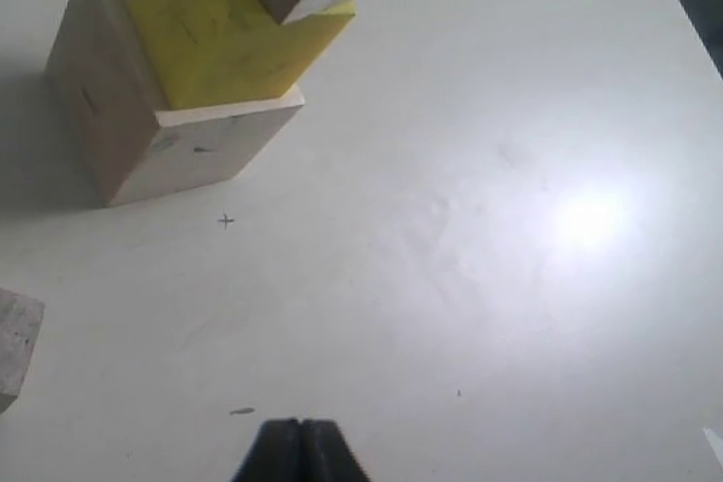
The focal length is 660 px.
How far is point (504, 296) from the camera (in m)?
0.462
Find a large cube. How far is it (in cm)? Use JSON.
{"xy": [147, 148], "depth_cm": 28.4}
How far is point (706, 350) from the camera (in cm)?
57.0
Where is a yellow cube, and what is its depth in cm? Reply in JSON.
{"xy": [216, 53], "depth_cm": 24.4}
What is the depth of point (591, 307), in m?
0.509
